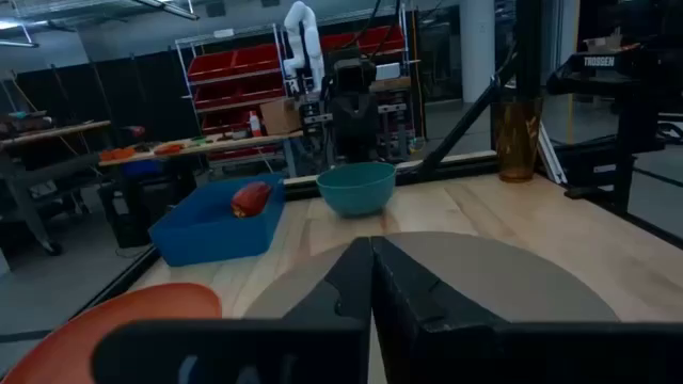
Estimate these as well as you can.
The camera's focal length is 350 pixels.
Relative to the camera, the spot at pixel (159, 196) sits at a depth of 2812 millimetres.
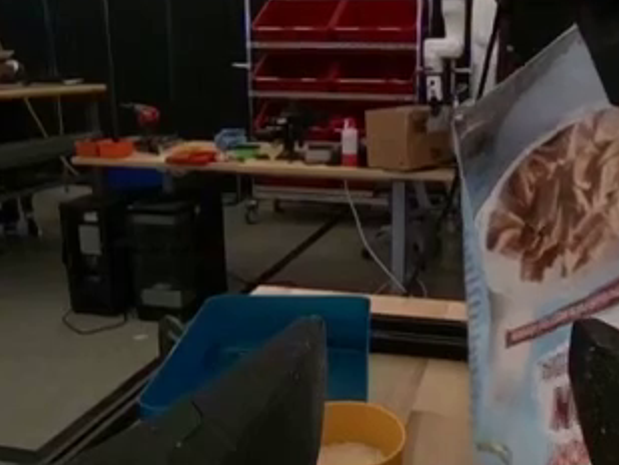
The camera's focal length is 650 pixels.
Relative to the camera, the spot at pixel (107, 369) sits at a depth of 2819 millimetres.
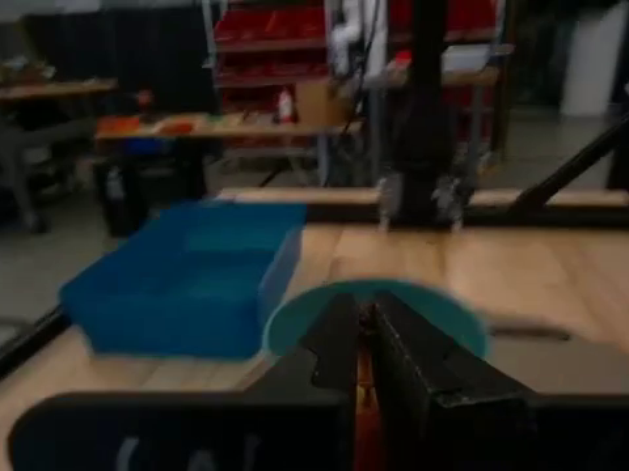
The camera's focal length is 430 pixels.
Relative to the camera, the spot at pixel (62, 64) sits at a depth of 4052 millimetres.
